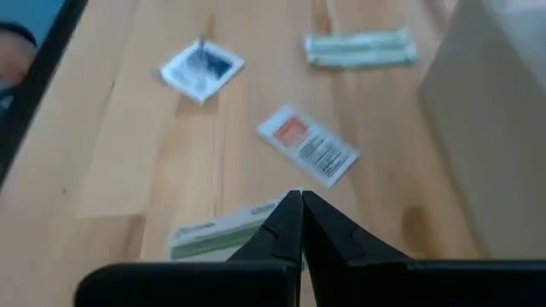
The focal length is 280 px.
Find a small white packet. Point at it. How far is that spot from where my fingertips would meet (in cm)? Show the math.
Where the fingertips would meet: pixel (304, 200), depth ≈ 10.9 cm
Small white packet: pixel (313, 148), depth ≈ 18.3 cm
Forward = object depth - fingertip depth = 18.3 - 10.9 = 7.4 cm
Right of the fingertips ≈ 1.3 cm
Down from the fingertips ≈ -2.2 cm
Total distance = √(forward² + right² + down²) = √(7.4² + 1.3² + (-2.2)²) = 7.8 cm
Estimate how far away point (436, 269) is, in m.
0.034
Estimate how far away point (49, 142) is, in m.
0.188
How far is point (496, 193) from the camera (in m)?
0.132
